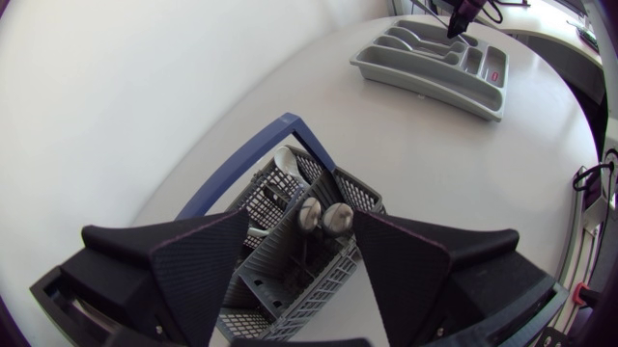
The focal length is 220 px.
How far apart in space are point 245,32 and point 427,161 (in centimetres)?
61.7

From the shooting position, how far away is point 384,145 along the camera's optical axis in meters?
0.368

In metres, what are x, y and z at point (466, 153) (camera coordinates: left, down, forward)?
(-0.279, -0.006, 0.289)

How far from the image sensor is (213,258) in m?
0.067

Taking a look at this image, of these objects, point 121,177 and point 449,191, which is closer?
point 449,191

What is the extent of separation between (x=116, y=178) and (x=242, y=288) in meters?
0.562

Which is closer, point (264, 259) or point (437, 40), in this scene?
point (264, 259)

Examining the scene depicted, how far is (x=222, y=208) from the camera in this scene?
0.429 m

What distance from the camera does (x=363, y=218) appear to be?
88 millimetres

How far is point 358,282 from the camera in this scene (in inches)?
10.03

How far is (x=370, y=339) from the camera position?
0.651 ft

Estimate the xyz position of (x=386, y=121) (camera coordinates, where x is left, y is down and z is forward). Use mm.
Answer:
(-167, -68, 396)

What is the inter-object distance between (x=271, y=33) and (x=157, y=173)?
0.589m

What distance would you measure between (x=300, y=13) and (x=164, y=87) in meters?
0.538

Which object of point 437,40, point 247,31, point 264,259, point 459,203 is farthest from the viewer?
point 247,31

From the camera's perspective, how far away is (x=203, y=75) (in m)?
0.572

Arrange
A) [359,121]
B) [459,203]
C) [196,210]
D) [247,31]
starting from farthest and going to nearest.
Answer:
[247,31]
[359,121]
[459,203]
[196,210]

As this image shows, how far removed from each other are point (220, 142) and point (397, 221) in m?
0.571

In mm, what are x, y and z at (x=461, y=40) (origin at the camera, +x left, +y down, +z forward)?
(-429, -310, 403)

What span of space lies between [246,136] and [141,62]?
0.369m

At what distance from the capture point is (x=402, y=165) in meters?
0.332

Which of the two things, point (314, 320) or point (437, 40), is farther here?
point (437, 40)

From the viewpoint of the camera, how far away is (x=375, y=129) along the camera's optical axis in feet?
1.303
